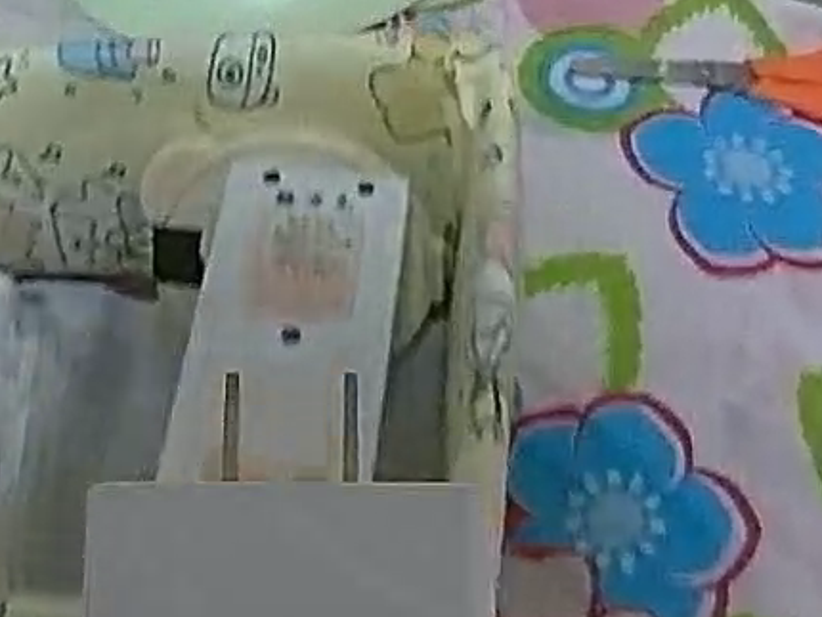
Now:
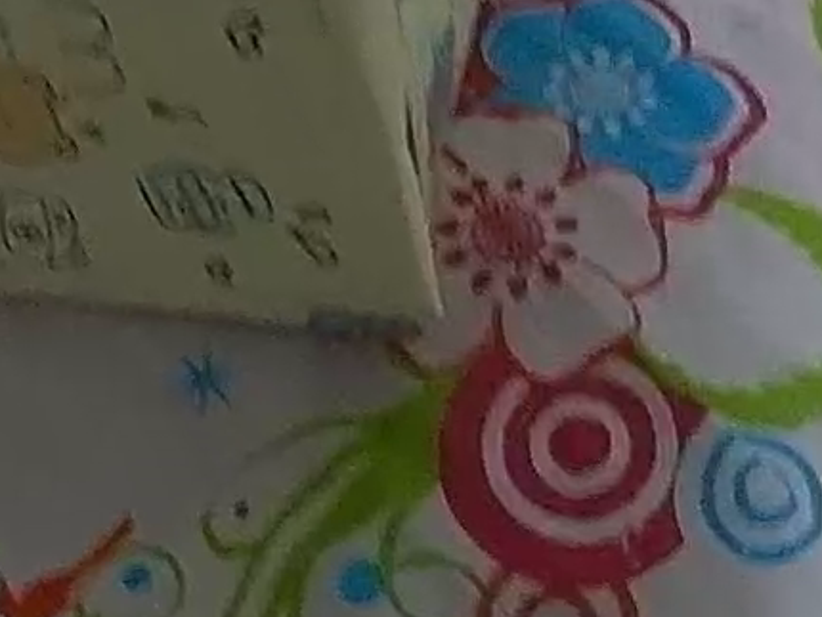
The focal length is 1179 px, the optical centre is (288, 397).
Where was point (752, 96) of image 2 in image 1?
[748, 514]
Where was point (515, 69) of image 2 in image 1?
[537, 500]
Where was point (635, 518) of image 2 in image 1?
out of view
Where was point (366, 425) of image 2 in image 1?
out of view
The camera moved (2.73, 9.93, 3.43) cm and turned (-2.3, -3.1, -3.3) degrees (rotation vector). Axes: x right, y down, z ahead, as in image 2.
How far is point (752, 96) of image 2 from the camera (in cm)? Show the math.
Same point in image 1: (748, 514)
Lens distortion: too large to triangulate
Depth by eye ≈ 26.2 cm
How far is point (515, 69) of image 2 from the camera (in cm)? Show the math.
Same point in image 1: (537, 500)
Lens distortion: too large to triangulate
Depth by eye ≈ 27.5 cm
